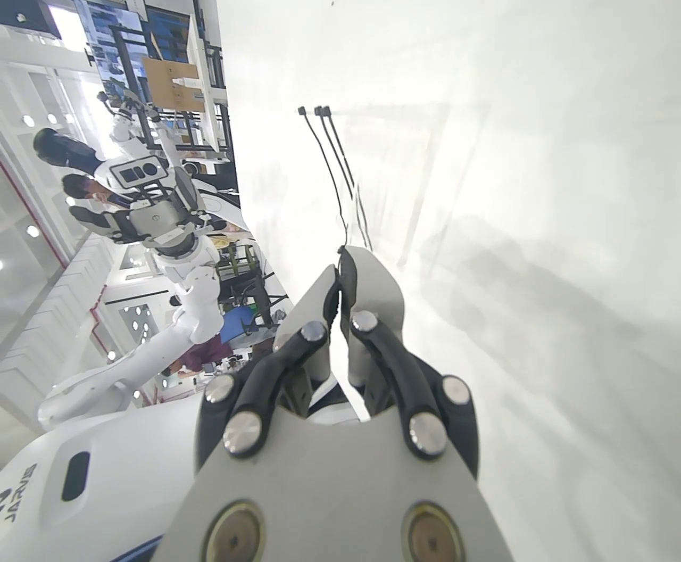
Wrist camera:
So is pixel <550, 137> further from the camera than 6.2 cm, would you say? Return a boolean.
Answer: True
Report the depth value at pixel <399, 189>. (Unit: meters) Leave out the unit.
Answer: 0.153
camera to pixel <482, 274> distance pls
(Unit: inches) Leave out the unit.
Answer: 4.5
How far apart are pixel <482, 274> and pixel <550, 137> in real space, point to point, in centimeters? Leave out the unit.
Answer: 5.8
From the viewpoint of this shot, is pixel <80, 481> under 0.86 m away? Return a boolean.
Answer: True
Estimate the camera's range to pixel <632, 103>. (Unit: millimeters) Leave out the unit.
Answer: 66
